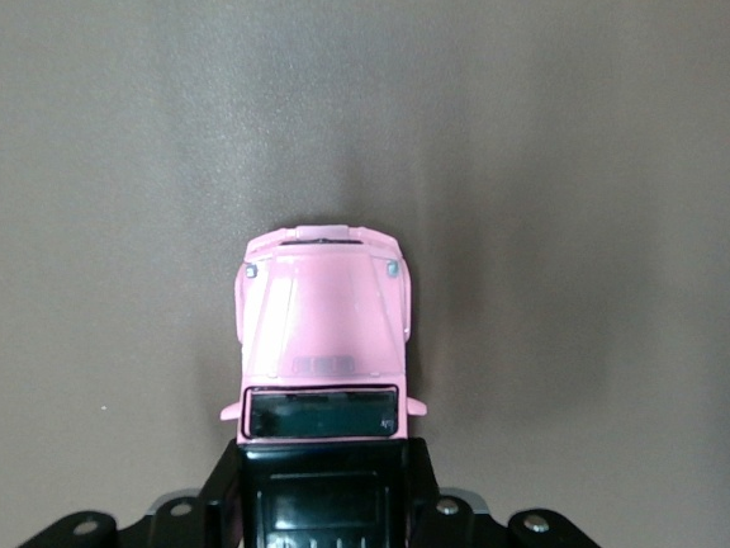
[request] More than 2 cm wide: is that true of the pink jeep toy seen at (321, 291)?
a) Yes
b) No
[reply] a) Yes
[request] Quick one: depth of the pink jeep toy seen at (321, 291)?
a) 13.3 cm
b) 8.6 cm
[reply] a) 13.3 cm
